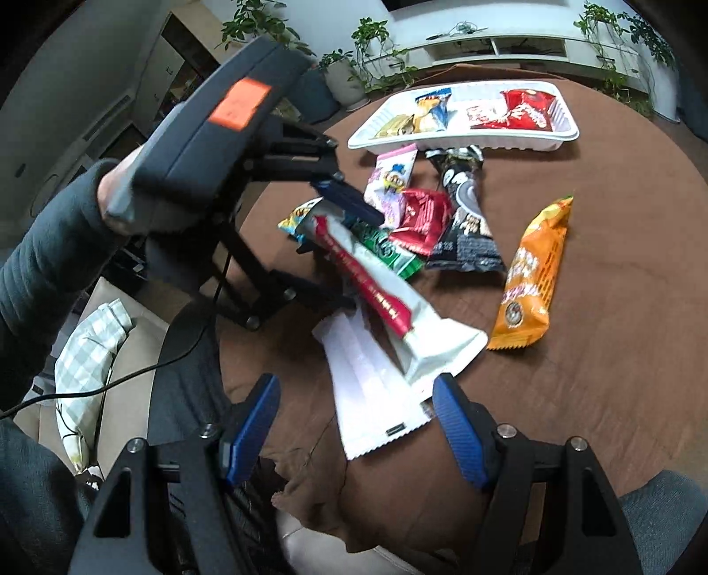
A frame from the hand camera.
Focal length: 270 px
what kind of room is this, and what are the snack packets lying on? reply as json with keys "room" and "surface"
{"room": "living room", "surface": "round table with a brown cover"}
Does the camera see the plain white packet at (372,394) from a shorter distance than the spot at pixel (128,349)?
yes
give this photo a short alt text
handheld grippers over a table of wrapped snacks
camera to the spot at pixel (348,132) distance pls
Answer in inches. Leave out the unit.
15.2
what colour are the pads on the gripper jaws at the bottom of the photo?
blue
